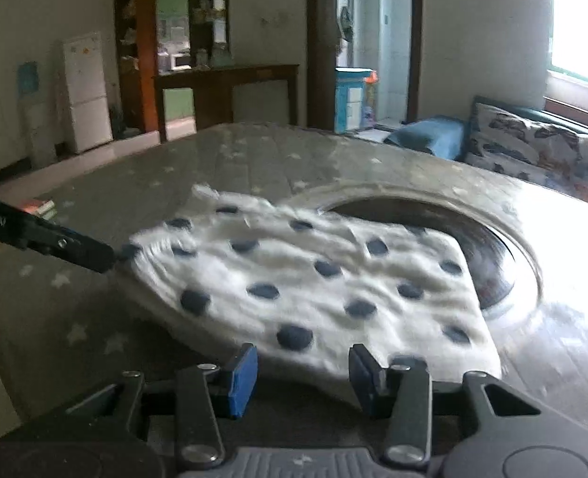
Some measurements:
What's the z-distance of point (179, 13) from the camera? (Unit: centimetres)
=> 392.8
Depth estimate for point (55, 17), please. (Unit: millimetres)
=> 2931
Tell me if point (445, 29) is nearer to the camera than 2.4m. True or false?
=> true
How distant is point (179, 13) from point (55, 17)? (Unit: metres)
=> 1.718
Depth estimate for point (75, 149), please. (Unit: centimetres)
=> 359.5
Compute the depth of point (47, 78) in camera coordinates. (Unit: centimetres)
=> 319.1
